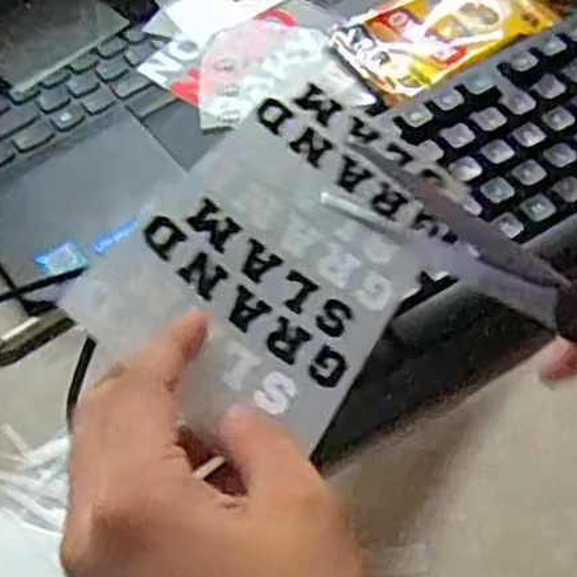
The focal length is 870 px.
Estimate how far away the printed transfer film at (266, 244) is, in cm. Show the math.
Edge pixels: (413, 145), (185, 422)
Physical span ~ 13.5 cm
Span in pixels = sqrt((413 - 185)**2 + (422 - 145)**2) = 359 px
Distance = focal length * physical span / span in pixels = 870 * 13.5 / 359 = 32.7 cm
